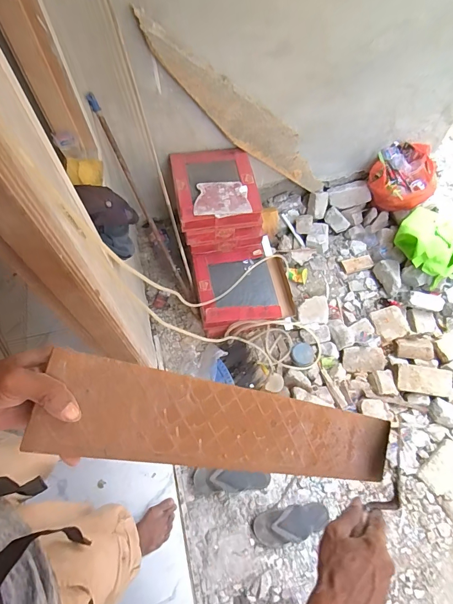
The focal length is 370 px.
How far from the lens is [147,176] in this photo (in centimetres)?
149.1

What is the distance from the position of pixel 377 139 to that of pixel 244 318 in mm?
946

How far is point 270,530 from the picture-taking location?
3.894 feet

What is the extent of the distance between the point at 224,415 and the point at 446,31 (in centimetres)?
144.9

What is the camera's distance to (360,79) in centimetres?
127.8

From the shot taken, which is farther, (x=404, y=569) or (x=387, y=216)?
(x=387, y=216)

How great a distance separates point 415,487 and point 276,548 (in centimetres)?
52.6

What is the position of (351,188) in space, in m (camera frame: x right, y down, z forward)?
(0.585, -0.534, 1.732)

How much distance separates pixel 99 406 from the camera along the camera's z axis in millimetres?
348

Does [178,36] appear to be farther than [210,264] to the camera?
No

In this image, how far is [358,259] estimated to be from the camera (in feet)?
5.56

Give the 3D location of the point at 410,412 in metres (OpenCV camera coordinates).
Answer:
(0.705, 0.422, 1.412)

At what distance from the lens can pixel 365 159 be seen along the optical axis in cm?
165.0

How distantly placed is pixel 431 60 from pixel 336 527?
1.48 m

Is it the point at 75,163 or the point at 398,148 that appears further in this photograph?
the point at 398,148

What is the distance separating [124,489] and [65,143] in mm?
1103

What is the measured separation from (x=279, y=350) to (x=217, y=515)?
65.5cm

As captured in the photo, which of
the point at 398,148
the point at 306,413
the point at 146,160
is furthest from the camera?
the point at 398,148

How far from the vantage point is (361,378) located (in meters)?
1.46

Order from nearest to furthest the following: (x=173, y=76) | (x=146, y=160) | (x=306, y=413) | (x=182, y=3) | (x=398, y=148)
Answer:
(x=306, y=413) → (x=182, y=3) → (x=173, y=76) → (x=146, y=160) → (x=398, y=148)

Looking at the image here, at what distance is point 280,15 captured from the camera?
1.06m

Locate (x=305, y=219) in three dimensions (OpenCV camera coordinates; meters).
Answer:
(0.374, -0.392, 1.758)

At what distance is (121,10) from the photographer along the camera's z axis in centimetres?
96.7
